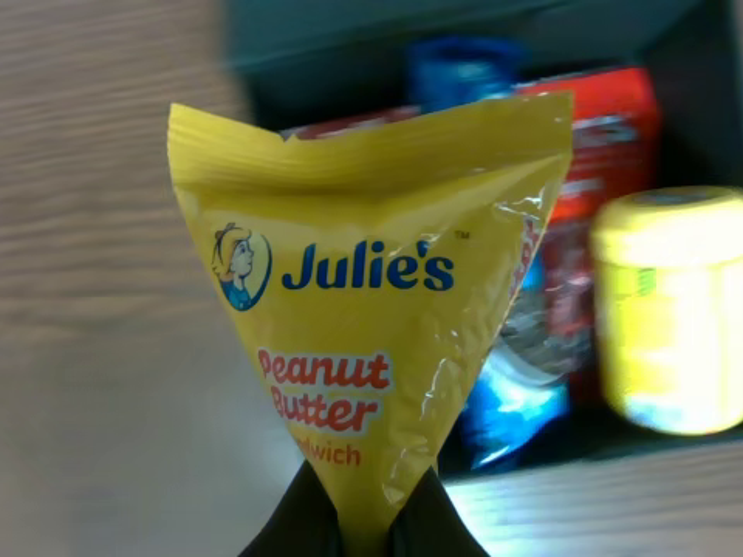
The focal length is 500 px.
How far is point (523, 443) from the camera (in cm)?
20.6
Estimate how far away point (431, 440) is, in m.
0.070
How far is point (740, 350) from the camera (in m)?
0.186
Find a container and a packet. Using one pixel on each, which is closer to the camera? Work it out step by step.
Container: pixel (677, 240), depth ≈ 17.9 cm
Packet: pixel (367, 229), depth ≈ 7.4 cm
Compare the depths: 7.4 < 17.9
Closer to the camera: packet
